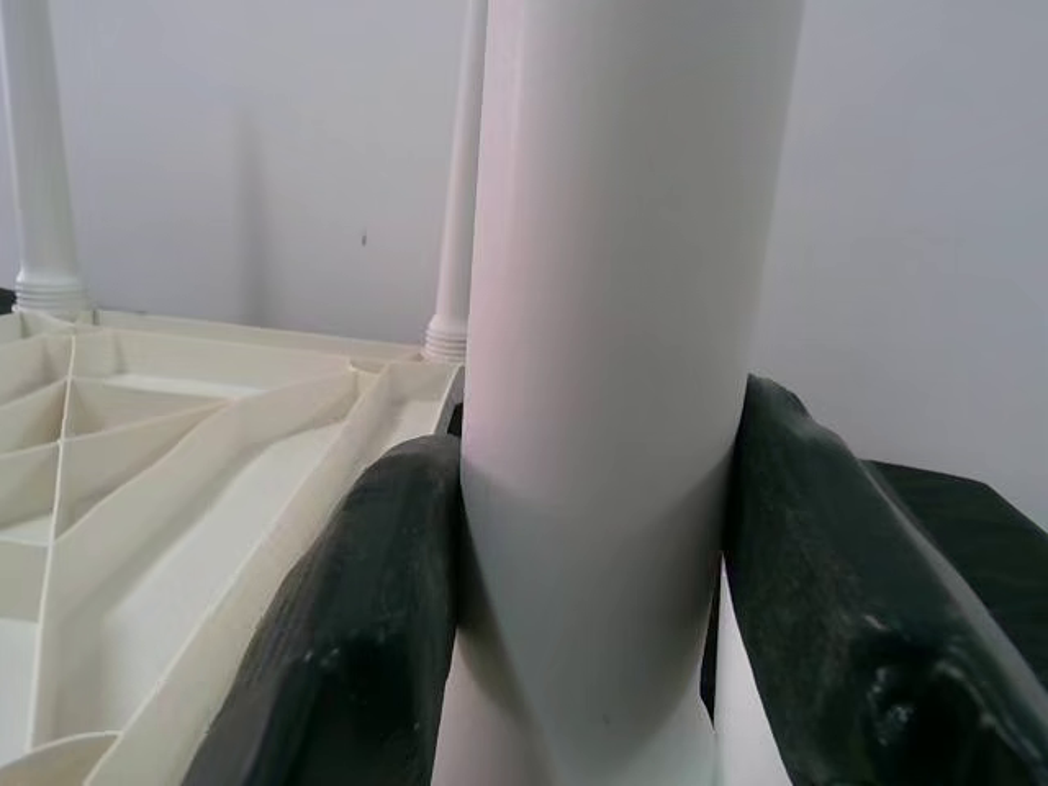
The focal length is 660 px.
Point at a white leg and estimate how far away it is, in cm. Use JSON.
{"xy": [634, 113], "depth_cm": 6.6}
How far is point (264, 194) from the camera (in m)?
0.69
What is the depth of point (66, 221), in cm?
52.6
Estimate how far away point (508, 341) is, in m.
0.07
